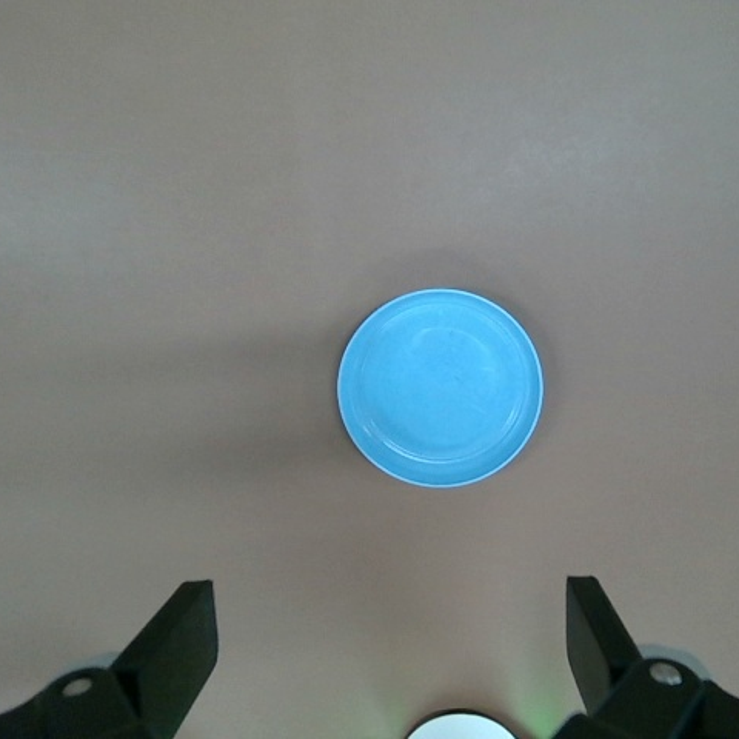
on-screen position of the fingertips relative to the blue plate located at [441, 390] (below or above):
Below.
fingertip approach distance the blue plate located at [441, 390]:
43 centimetres.
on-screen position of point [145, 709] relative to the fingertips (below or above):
Below.
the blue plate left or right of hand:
Right.
